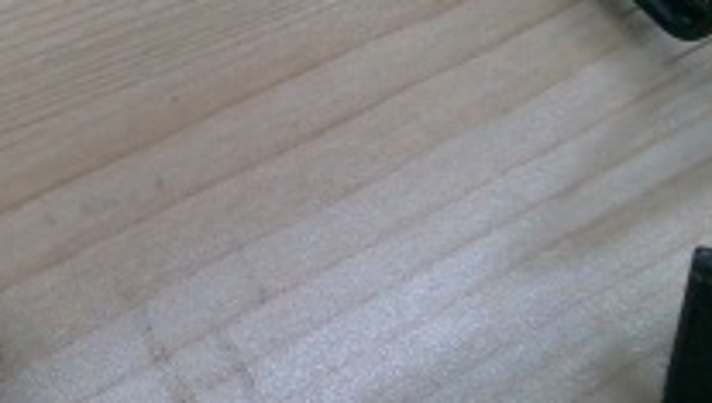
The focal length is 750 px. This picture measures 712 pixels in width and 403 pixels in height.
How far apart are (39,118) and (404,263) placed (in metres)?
0.06

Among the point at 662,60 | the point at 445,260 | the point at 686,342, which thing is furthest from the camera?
the point at 662,60

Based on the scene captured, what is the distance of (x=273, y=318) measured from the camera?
102mm

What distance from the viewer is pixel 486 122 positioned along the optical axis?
124 mm

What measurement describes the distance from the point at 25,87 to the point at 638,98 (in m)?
0.10

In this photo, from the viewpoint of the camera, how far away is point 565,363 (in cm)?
10.6

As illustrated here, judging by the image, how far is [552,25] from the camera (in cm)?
13.5

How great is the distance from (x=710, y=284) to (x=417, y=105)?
52mm

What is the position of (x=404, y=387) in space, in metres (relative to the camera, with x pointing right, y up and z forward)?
(0.006, -0.025, 0.101)

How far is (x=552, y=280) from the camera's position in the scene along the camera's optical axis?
0.367 ft

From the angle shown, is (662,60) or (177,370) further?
(662,60)

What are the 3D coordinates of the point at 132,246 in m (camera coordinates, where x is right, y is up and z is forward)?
(-0.032, -0.006, 0.104)

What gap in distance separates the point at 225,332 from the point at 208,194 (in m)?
0.02

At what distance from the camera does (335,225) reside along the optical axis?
11.0 centimetres

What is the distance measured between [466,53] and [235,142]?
4.2cm

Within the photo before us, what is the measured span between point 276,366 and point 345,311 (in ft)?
0.04

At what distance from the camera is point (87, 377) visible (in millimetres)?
94

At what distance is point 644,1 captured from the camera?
13.0cm

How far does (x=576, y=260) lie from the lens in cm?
11.4

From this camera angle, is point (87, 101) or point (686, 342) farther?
point (87, 101)

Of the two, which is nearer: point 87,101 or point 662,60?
point 87,101

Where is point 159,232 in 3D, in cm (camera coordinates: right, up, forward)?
(-2.9, -0.5, 10.5)

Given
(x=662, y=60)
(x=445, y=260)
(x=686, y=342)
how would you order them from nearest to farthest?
(x=686, y=342) → (x=445, y=260) → (x=662, y=60)
